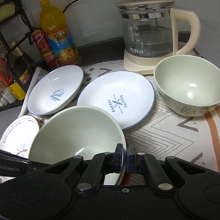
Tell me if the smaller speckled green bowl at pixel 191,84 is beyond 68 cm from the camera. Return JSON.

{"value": false}

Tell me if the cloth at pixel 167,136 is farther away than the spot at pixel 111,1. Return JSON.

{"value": false}

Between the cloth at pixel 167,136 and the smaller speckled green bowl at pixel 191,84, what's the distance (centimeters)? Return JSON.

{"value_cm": 14.7}

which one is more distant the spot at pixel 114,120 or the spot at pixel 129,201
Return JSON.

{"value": "spot at pixel 114,120"}

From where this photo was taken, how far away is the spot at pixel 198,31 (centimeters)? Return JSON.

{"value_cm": 22.6}

